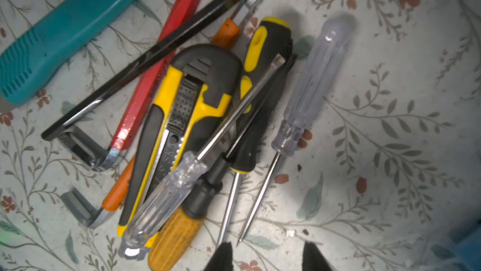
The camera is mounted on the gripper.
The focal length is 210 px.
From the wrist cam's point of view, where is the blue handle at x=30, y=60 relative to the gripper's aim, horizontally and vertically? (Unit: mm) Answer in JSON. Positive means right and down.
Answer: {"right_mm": -175, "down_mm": -65}
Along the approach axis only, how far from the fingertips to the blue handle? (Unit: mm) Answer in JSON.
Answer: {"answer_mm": 102}
